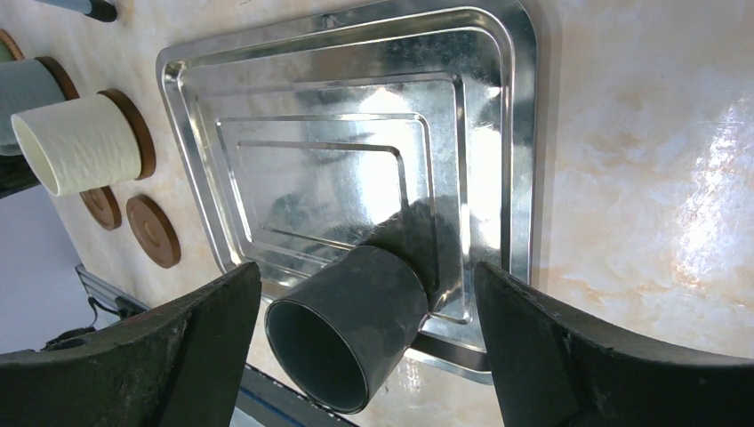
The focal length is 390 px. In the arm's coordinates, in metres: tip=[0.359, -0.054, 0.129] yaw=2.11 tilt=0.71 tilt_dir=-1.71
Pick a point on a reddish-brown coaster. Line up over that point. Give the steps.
Reddish-brown coaster: at (114, 93)
Going straight down, the gripper lands at: (473, 183)
Gap right in the image ≈ -0.428 m
Gap up in the image ≈ 0.017 m
Image right, in the arm's axes = (cos(yaw), sin(yaw)) = (cos(2.11), sin(2.11)) = (-0.513, 0.858)
Image up, in the arm's axes = (-sin(yaw), cos(yaw)) = (-0.858, -0.513)
Move = gap right · image right + gap up · image up = -0.428 · (-0.513, 0.858) + 0.017 · (-0.858, -0.513) = (0.205, -0.376) m
Goal = tip + move = (0.359, -0.054) + (0.205, -0.376) = (0.564, -0.430) m
Length of the move = √(0.205² + (-0.376)²) = 0.428 m
Lined up already (within 0.02 m)? 0.428 ≥ 0.02, so no
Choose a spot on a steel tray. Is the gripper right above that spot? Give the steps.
Steel tray: at (352, 113)
Going straight down, the gripper lands at: (473, 183)
Gap right in the image ≈ -0.091 m
Gap up in the image ≈ 0.031 m
Image right, in the arm's axes = (cos(yaw), sin(yaw)) = (cos(2.11), sin(2.11)) = (-0.513, 0.858)
Image up, in the arm's axes = (-sin(yaw), cos(yaw)) = (-0.858, -0.513)
Move = gap right · image right + gap up · image up = -0.091 · (-0.513, 0.858) + 0.031 · (-0.858, -0.513) = (0.020, -0.094) m
Goal = tip + move = (0.359, -0.054) + (0.020, -0.094) = (0.379, -0.148) m
Length of the move = √(0.020² + (-0.094)²) = 0.096 m
Lined up (within 0.02 m)? 0.096 ≥ 0.02, so no
